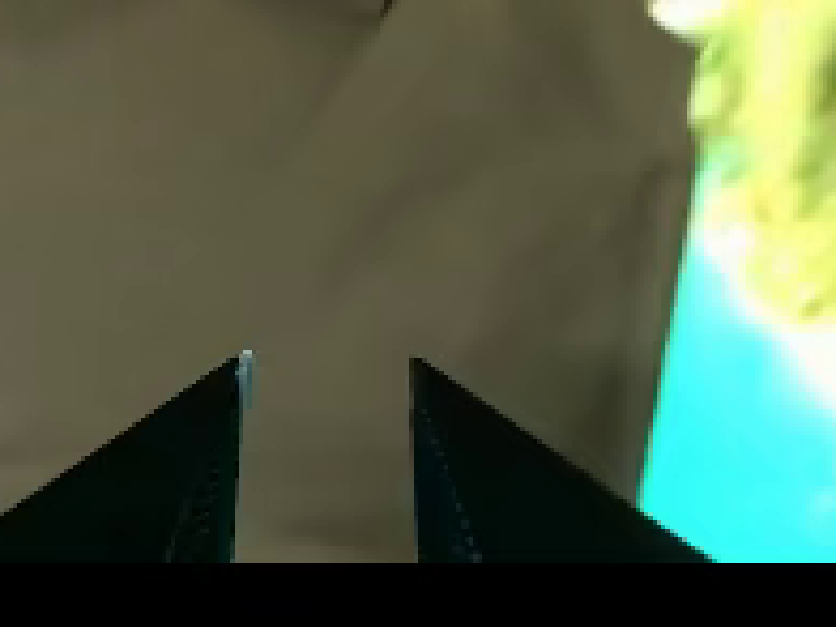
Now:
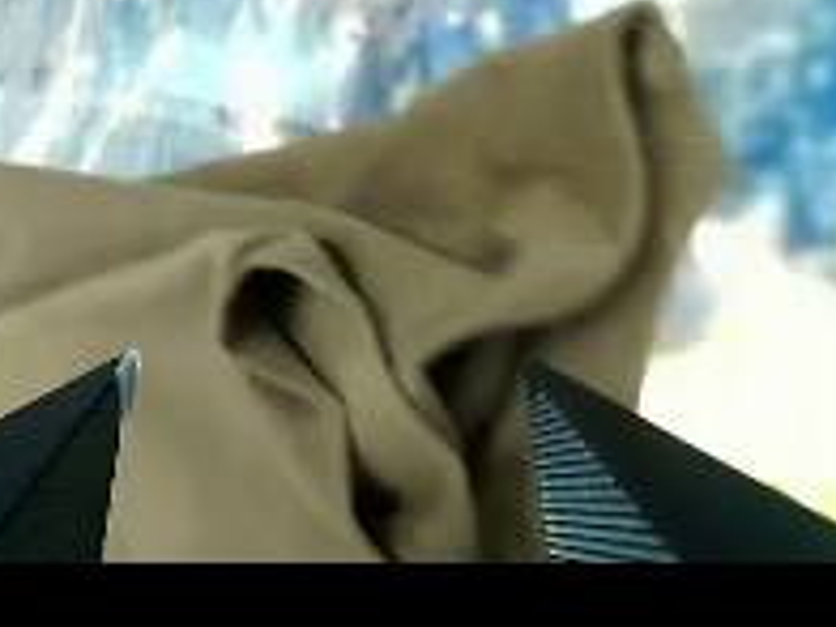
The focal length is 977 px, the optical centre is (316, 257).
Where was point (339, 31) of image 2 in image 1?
out of view
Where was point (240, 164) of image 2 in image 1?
out of view
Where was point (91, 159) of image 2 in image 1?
out of view
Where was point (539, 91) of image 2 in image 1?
out of view
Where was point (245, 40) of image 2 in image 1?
out of view
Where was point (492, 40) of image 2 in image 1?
out of view
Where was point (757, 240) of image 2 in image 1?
out of view
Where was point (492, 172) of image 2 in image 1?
out of view
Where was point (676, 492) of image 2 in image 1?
on the gripper
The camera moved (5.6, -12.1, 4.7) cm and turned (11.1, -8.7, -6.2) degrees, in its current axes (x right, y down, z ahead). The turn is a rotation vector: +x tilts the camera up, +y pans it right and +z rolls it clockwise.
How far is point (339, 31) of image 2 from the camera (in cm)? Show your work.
Same point in image 1: out of view, so can't triangulate
Estimated depth ≈ 29.1 cm
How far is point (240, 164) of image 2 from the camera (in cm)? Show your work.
Same point in image 1: out of view, so can't triangulate
Estimated depth ≈ 29.1 cm
